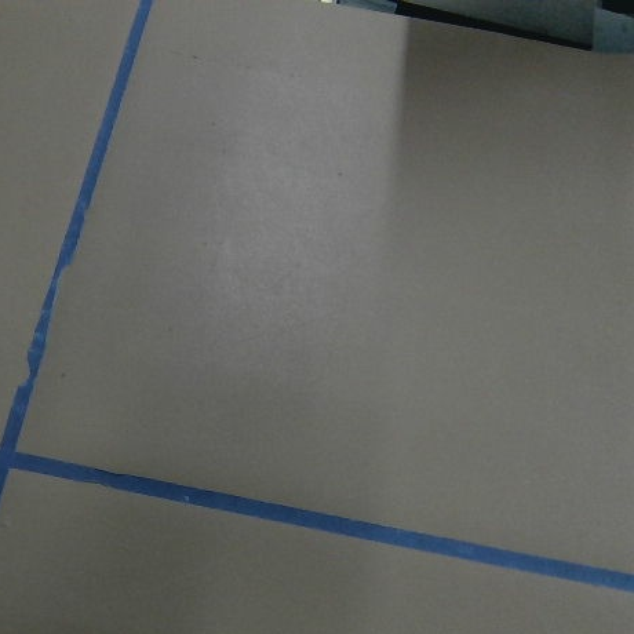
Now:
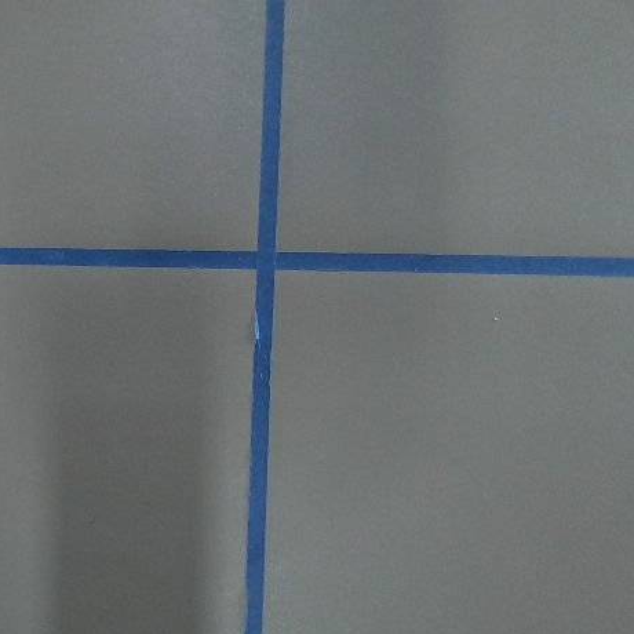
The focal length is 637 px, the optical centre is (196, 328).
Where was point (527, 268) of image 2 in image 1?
out of view
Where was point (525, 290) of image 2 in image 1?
out of view
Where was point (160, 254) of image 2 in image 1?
[564, 566]
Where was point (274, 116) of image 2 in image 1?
out of view
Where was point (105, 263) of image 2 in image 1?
[510, 566]
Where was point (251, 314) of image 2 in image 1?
out of view
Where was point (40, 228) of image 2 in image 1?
[447, 518]
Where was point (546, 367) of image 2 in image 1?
out of view
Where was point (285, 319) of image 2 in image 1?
out of view
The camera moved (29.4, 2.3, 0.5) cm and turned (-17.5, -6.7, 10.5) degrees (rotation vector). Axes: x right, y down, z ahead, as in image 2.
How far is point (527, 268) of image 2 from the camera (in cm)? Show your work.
Match in image 1: out of view, so can't triangulate
Depth ~ 34.2 cm
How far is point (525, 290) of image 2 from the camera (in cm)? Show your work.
Match in image 1: out of view, so can't triangulate
Depth ~ 34.1 cm
